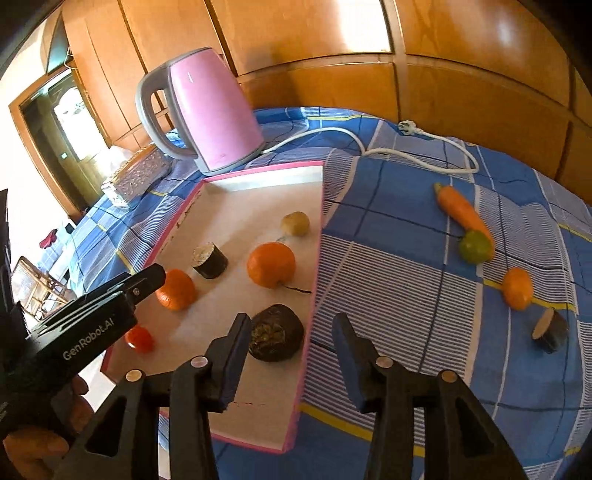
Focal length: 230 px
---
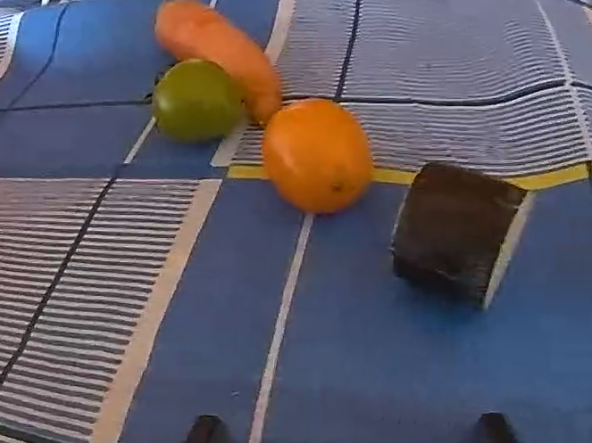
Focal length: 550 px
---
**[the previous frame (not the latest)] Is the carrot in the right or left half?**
right

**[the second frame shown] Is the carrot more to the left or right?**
left

